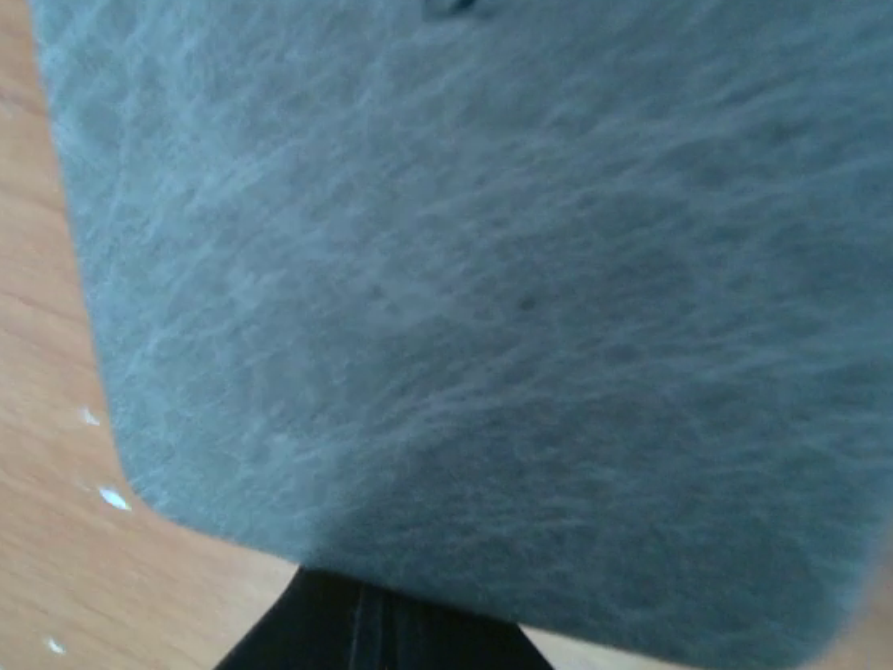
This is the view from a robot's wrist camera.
**How far must I translate sideways so my jaws align with the grey case at pixel (484, 211)?**
right by 0.6 cm

**From the hand camera, give the grey case at pixel (484, 211)'s vertical offset from the gripper centerline.**
up by 5.7 cm

